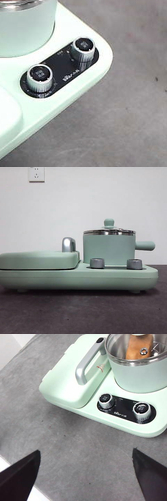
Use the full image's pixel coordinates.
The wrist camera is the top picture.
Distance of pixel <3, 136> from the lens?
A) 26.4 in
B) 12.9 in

B

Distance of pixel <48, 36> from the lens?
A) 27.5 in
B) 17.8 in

B

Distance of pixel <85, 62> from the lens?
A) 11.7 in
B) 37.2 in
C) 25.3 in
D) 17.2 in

D

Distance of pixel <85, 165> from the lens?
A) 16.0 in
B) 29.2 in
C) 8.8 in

A

